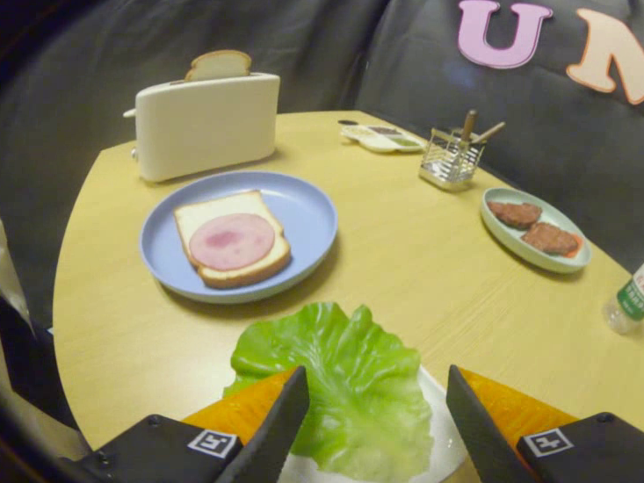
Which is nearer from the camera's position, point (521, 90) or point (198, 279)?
point (198, 279)

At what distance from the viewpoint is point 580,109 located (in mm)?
381

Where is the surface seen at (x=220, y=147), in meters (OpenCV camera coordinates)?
(-0.159, -0.161, 0.399)

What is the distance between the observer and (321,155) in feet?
1.691

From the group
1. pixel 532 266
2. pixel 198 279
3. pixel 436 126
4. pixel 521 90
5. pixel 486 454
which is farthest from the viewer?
pixel 436 126

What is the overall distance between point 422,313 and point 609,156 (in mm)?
599

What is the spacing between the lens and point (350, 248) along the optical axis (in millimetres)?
318

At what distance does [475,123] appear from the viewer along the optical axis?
0.654m

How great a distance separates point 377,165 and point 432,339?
378mm

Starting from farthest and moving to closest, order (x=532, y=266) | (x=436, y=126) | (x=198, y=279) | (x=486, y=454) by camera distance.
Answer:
(x=436, y=126), (x=532, y=266), (x=198, y=279), (x=486, y=454)

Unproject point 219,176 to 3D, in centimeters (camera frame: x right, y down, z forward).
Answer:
(-13.5, -9.6, 34.7)

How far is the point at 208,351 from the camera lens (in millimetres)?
207

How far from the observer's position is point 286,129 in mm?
632

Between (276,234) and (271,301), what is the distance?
74mm

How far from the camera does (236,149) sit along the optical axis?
41.6 cm

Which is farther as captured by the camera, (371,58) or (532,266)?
(371,58)

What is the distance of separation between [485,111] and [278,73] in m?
0.628

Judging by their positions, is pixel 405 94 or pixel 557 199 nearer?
pixel 557 199

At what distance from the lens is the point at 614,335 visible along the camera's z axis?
20.5 centimetres

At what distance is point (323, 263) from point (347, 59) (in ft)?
3.011

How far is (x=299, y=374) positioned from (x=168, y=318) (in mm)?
162

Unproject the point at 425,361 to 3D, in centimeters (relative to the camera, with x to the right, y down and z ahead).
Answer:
(8.2, 11.4, 20.8)

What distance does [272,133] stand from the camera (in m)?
0.437
